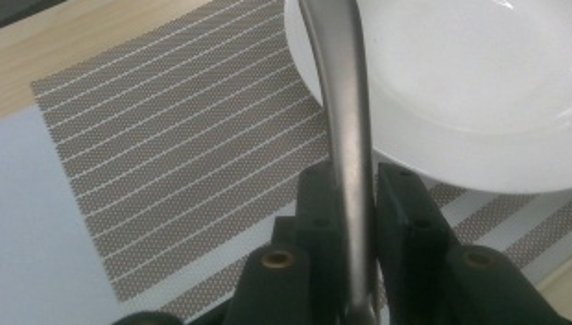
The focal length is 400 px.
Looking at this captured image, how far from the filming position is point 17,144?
0.771ft

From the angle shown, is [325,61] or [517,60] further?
[517,60]

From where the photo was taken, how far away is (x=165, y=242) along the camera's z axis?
0.203m

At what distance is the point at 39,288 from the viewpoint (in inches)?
7.81

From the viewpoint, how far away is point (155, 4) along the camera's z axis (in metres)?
0.302

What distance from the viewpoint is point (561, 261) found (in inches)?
7.06

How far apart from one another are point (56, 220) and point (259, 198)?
0.104 meters

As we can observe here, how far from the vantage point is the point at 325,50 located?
103 millimetres

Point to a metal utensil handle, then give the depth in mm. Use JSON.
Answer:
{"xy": [344, 96], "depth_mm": 98}

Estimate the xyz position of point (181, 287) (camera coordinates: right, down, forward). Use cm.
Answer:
(-4.9, 5.9, 19.3)

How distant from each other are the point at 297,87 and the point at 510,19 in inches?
5.53

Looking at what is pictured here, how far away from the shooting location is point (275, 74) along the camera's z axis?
9.58 inches

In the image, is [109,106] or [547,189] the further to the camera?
[109,106]

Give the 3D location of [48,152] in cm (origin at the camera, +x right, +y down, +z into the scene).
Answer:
(-13.0, -0.5, 23.2)

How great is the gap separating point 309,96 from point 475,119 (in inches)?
3.70

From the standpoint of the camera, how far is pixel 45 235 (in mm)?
210

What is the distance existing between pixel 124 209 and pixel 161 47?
0.351 ft

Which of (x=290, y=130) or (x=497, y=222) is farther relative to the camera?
(x=290, y=130)
